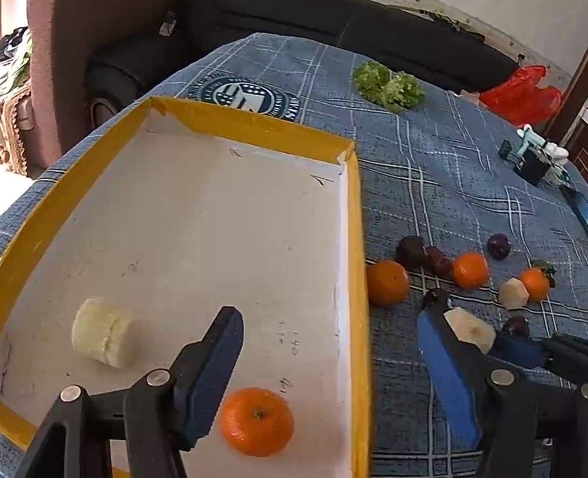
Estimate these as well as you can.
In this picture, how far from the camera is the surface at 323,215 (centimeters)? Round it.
It's about 29 centimeters away.
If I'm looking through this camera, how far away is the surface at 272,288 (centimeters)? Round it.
Looks like 23 centimeters.
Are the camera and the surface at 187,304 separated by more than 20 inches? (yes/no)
no
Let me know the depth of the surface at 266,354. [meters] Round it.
It's roughly 0.19 meters from the lens.
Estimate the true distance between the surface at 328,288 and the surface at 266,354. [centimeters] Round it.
They're about 7 centimeters apart.
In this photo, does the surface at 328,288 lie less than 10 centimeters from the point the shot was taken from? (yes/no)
no
